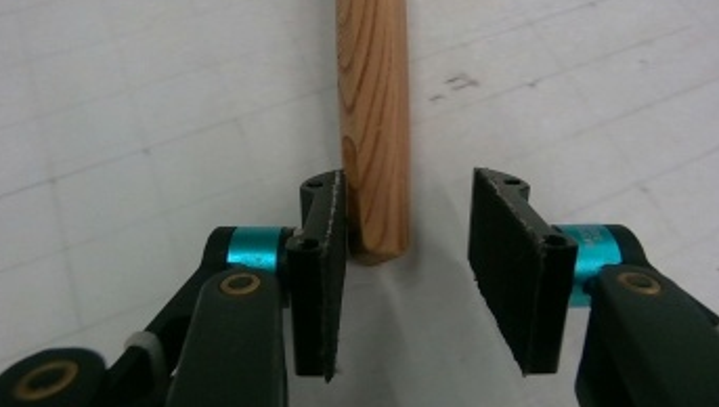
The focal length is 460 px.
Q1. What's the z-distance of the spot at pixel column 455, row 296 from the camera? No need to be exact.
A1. 0.11 metres

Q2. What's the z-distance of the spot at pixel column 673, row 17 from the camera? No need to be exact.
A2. 0.14 metres

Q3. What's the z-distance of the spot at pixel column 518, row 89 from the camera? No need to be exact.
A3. 0.13 metres

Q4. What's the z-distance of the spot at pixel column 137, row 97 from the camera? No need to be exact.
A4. 0.12 metres

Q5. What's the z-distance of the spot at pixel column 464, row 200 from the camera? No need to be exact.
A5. 0.12 metres

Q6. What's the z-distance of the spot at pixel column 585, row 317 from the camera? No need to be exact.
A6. 0.10 metres

